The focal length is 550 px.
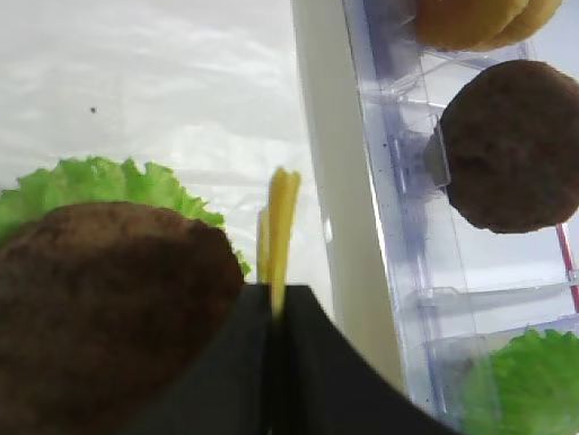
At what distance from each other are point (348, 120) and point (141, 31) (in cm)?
10.3

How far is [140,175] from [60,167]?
0.086ft

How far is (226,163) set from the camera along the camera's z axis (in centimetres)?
23.9

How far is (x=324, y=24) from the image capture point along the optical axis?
0.915 feet

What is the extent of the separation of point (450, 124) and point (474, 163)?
1.03 inches

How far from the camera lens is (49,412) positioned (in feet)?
0.457

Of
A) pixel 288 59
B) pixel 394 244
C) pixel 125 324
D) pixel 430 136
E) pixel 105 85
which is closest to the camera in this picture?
pixel 125 324

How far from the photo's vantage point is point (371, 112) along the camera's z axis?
311 mm

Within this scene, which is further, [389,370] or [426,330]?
[426,330]

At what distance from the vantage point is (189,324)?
0.556 feet

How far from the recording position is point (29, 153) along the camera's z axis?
190mm

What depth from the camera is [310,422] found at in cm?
7.0

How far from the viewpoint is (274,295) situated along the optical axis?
11.3cm

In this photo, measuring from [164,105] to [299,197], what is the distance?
7.5cm

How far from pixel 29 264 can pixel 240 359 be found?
0.271 feet

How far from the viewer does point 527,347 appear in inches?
10.27

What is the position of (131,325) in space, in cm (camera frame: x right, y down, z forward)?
(-4.5, 3.1, 15.9)

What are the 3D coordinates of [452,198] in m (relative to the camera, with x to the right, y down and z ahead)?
(0.089, -0.011, 0.307)

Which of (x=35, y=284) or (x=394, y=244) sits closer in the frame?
(x=35, y=284)

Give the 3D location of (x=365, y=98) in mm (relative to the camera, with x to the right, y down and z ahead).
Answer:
(43, -67, 311)

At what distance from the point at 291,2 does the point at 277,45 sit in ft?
0.098

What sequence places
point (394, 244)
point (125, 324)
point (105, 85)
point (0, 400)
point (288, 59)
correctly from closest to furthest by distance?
1. point (0, 400)
2. point (125, 324)
3. point (105, 85)
4. point (288, 59)
5. point (394, 244)
